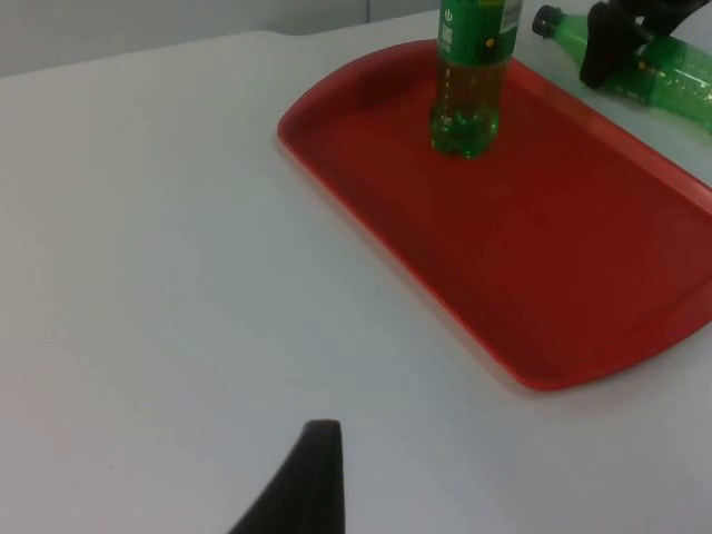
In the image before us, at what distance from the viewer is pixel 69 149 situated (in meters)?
0.61

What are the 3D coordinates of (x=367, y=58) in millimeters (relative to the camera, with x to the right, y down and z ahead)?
(7, -213, 659)

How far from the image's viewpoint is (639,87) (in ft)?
2.09

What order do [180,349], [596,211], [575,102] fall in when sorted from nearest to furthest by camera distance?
[180,349], [596,211], [575,102]

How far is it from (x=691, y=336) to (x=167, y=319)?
0.37 m

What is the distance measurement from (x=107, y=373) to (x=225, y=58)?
0.39 m

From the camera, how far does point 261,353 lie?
0.47 metres

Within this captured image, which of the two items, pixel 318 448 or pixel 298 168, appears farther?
pixel 298 168

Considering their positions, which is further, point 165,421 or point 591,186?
point 591,186

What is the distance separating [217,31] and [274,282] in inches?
14.13

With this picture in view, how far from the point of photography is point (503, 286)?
1.672 feet

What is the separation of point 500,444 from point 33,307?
13.30 inches

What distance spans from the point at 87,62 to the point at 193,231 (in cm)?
28.0

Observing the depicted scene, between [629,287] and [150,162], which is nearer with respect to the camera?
[629,287]

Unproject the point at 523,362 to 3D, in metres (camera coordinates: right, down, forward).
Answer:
(0.110, 0.056, 0.463)

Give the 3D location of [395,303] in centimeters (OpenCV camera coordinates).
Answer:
(2.6, 1.8, 50.0)

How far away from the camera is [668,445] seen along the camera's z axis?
0.43 metres

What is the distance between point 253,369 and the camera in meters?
0.46

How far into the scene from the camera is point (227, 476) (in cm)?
41.1

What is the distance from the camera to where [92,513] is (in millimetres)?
396

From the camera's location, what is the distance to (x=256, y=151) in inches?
24.05

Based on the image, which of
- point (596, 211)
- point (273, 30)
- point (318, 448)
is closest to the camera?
point (318, 448)

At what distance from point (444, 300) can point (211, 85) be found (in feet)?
1.15
